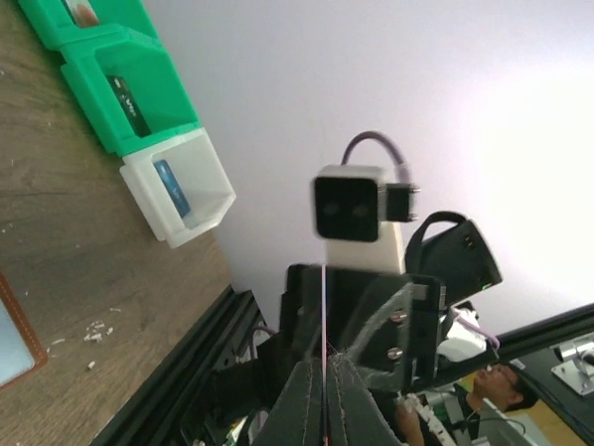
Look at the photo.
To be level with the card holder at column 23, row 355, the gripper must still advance 10.7cm.
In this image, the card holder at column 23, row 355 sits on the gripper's left.
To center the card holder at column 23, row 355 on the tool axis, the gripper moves 17.8cm to the left and 8.5cm down.
